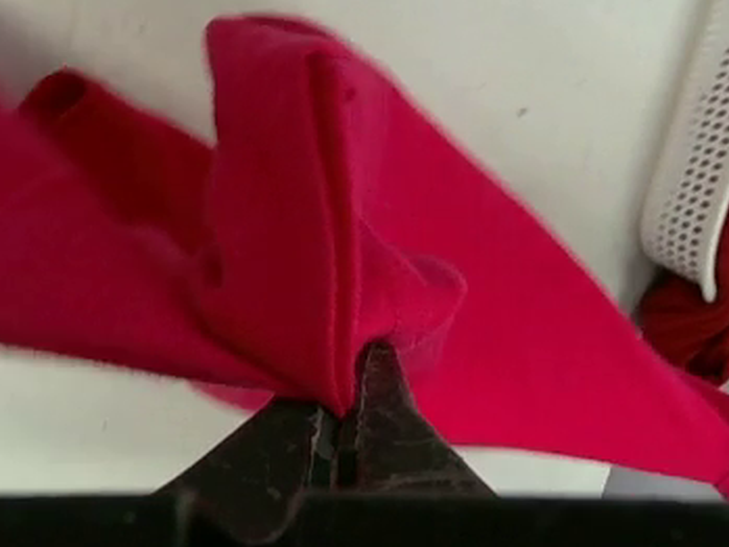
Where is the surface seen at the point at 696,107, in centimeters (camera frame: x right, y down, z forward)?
(30.6, -15.3, 74.3)

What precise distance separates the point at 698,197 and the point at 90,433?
1.822ft

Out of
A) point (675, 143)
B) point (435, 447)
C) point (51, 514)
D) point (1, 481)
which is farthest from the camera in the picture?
point (675, 143)

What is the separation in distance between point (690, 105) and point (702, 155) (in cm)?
5.4

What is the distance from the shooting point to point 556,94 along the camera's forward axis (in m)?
0.621

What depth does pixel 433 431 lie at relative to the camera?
0.099 metres

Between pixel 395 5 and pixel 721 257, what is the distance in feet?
1.469

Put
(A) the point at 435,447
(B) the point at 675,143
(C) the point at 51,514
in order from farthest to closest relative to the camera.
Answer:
(B) the point at 675,143 > (A) the point at 435,447 > (C) the point at 51,514

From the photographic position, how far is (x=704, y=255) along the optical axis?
0.721 m

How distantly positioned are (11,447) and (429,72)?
0.318 m

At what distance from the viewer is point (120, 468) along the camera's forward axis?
436mm

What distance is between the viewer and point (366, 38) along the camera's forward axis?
18.36 inches

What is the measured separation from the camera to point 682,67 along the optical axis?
753mm

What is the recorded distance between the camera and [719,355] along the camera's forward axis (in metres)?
0.775

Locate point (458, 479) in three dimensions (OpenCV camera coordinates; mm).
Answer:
(10, 21, 85)

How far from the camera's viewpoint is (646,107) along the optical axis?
730mm

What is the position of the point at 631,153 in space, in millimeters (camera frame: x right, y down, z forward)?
(241, -108, 732)

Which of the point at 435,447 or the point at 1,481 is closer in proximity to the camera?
the point at 435,447

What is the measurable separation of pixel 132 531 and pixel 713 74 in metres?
0.794

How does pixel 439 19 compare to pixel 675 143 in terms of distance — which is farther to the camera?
pixel 675 143

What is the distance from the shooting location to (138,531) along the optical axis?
38 mm

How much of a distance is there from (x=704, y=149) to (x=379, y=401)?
0.702 m
